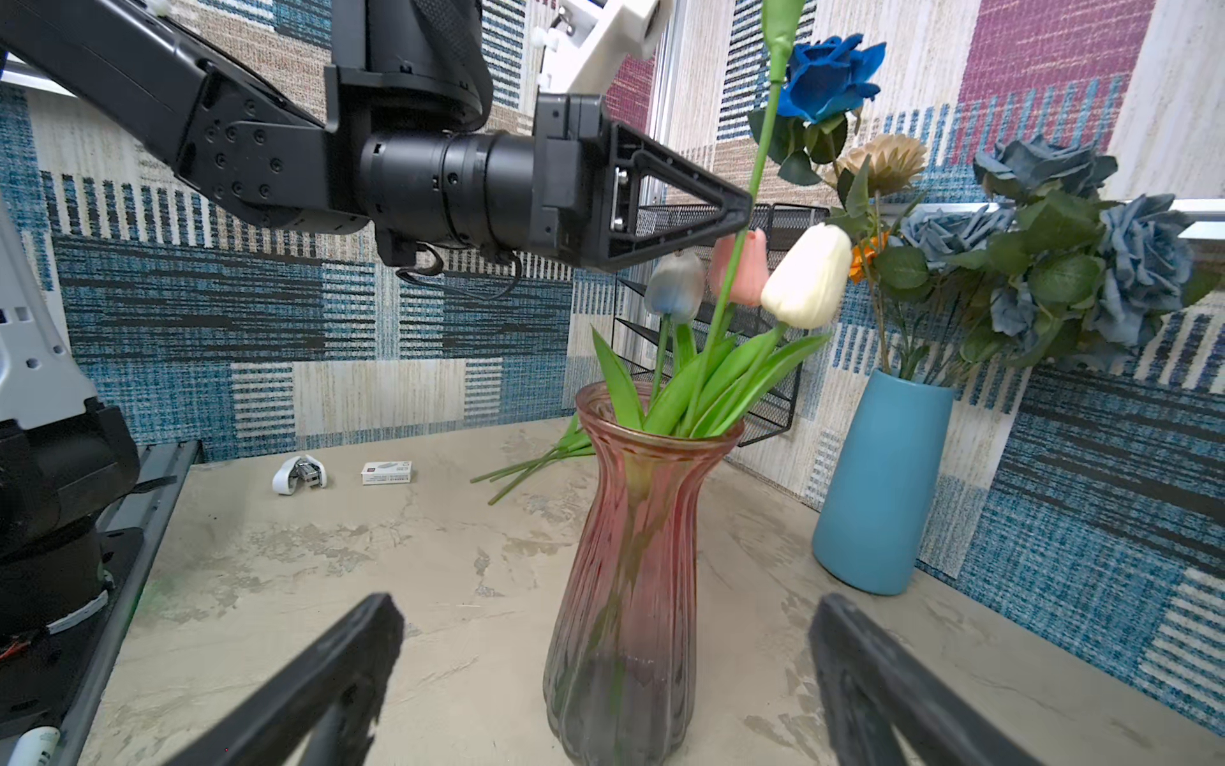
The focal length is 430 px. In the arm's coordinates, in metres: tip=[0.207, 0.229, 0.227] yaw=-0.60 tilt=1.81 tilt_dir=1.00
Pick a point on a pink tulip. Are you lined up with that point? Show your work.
Pink tulip: at (755, 265)
Spot straight below the gripper: below the image
Gap right in the image: about 0.080 m
Gap up in the image: about 0.176 m
Image right, in the arm's axes = (cos(yaw), sin(yaw)) = (cos(-0.60), sin(-0.60)) = (0.825, -0.565)
Image up, in the arm's axes = (-sin(yaw), cos(yaw)) = (0.565, 0.825)
Move = gap right * image right + gap up * image up = 0.080 * (0.825, -0.565) + 0.176 * (0.565, 0.825) = (0.165, 0.100) m
Goal = tip + move = (0.207, 0.229) + (0.165, 0.100) = (0.372, 0.329) m
Distance to move = sqrt(0.165^2 + 0.100^2) = 0.193 m
Lined up (within 0.02 m)? 0.193 >= 0.02, so no
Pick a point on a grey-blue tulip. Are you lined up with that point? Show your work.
Grey-blue tulip: at (675, 285)
Spot straight below the gripper: below the image
Gap right in the image: about 0.038 m
Gap up in the image: about 0.189 m
Image right, in the arm's axes = (cos(yaw), sin(yaw)) = (cos(-0.60), sin(-0.60)) = (0.825, -0.565)
Image up, in the arm's axes = (-sin(yaw), cos(yaw)) = (0.565, 0.825)
Move = gap right * image right + gap up * image up = 0.038 * (0.825, -0.565) + 0.189 * (0.565, 0.825) = (0.138, 0.134) m
Goal = tip + move = (0.207, 0.229) + (0.138, 0.134) = (0.345, 0.363) m
Distance to move = sqrt(0.138^2 + 0.134^2) = 0.192 m
Lined up (within 0.02 m)? 0.192 >= 0.02, so no
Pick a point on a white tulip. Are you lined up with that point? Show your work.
White tulip: at (809, 275)
Spot straight below the gripper: below the image
Gap right in the image: about 0.087 m
Gap up in the image: about 0.123 m
Image right, in the arm's axes = (cos(yaw), sin(yaw)) = (cos(-0.60), sin(-0.60)) = (0.825, -0.565)
Image up, in the arm's axes = (-sin(yaw), cos(yaw)) = (0.565, 0.825)
Move = gap right * image right + gap up * image up = 0.087 * (0.825, -0.565) + 0.123 * (0.565, 0.825) = (0.141, 0.052) m
Goal = tip + move = (0.207, 0.229) + (0.141, 0.052) = (0.348, 0.281) m
Distance to move = sqrt(0.141^2 + 0.052^2) = 0.150 m
Lined up (within 0.02 m)? 0.150 >= 0.02, so no
